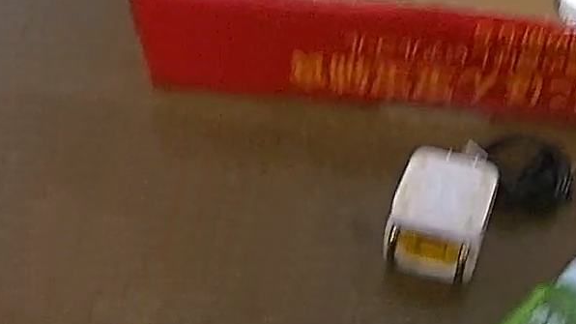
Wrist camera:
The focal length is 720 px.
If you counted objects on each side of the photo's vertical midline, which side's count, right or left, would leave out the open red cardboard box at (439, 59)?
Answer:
left
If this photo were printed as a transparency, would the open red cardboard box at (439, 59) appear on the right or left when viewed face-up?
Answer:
right
